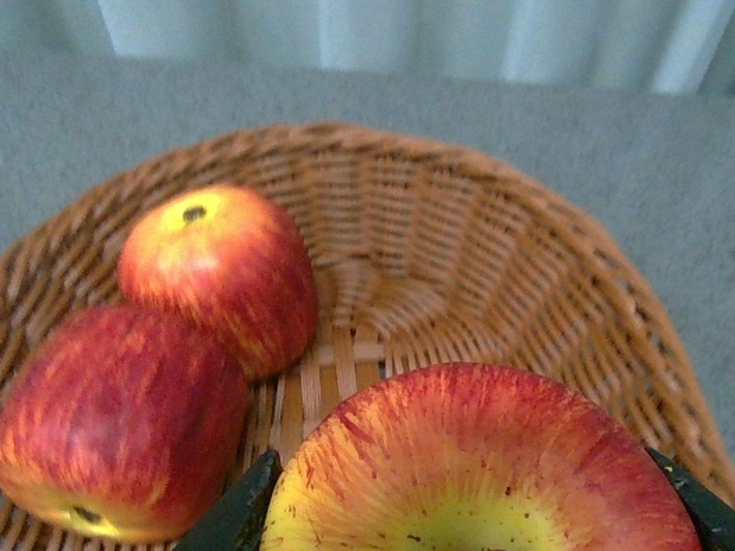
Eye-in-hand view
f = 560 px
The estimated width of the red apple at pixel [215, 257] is three inches.
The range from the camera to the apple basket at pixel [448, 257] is ten inches.
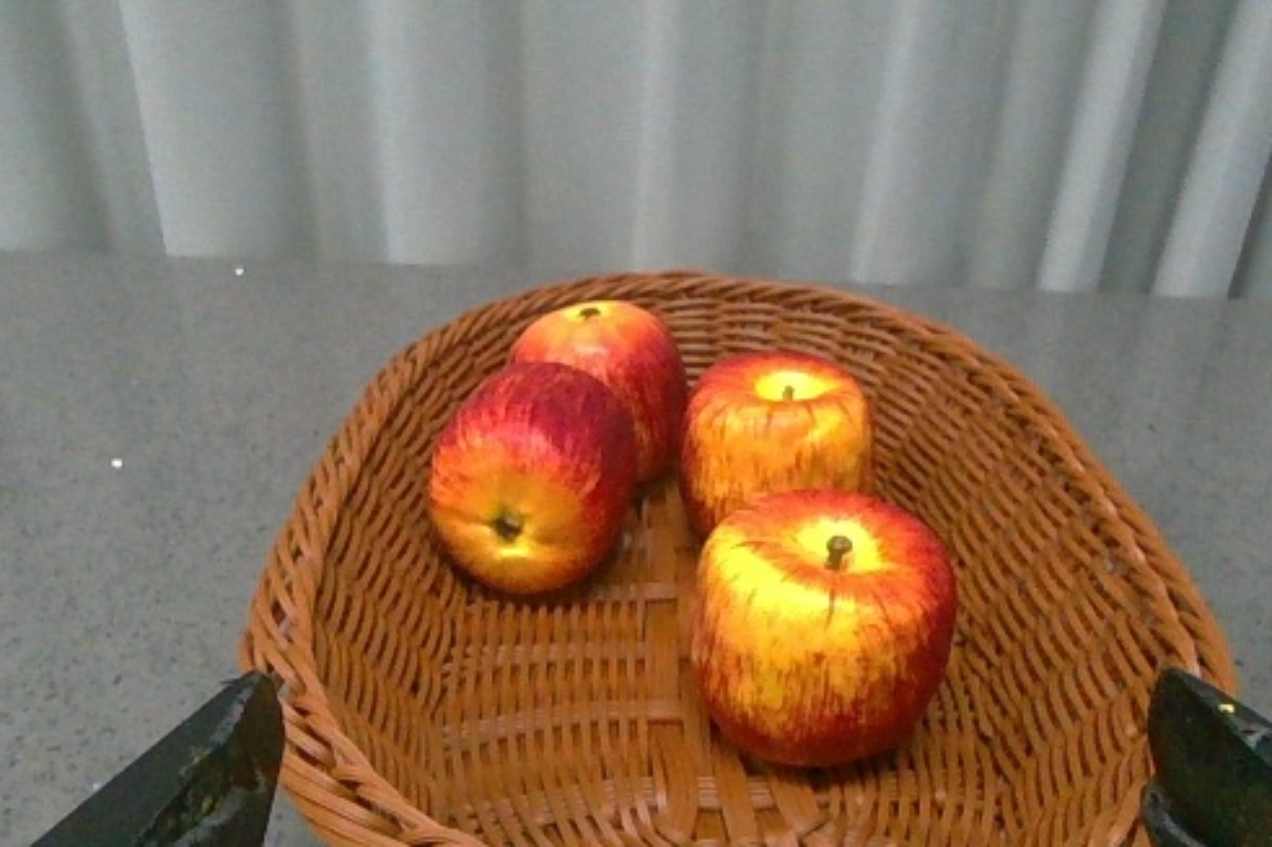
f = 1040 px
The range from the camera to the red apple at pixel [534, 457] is twelve inches.
